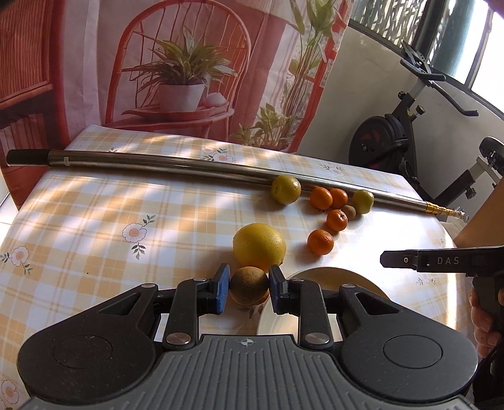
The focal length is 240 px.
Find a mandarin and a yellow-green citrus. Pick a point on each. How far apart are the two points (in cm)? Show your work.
Mandarin: at (320, 242), depth ≈ 30.3 cm
Yellow-green citrus: at (286, 189), depth ≈ 35.7 cm
Difference across the image ≈ 8.4 cm
Depth difference = 35.7 - 30.3 = 5.4 cm
Straight-line distance = sqrt(difference across the image^2 + depth difference^2) = sqrt(8.4^2 + 5.4^2) = 10.0 cm
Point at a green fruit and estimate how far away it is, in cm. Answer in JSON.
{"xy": [363, 201], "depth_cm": 39.7}
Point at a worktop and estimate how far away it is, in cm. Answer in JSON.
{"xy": [94, 227], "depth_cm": 25.6}
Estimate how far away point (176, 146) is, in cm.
43.9
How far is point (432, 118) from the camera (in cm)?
101.4
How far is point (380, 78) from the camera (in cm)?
121.4
